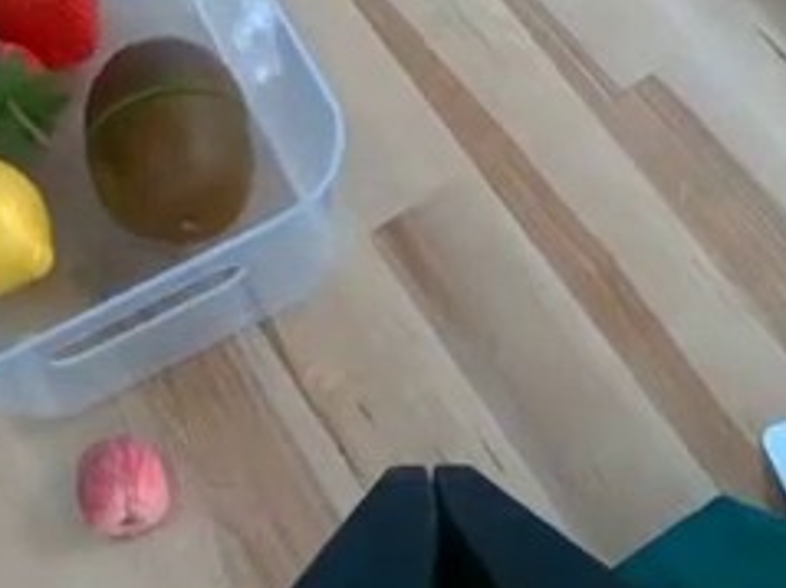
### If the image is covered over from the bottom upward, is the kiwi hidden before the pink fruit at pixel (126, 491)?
no

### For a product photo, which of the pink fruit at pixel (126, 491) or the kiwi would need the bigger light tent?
the kiwi

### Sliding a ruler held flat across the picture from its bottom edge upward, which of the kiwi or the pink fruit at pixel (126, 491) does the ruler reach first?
the pink fruit

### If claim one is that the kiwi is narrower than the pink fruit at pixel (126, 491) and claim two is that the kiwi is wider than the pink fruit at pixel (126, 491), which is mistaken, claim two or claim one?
claim one

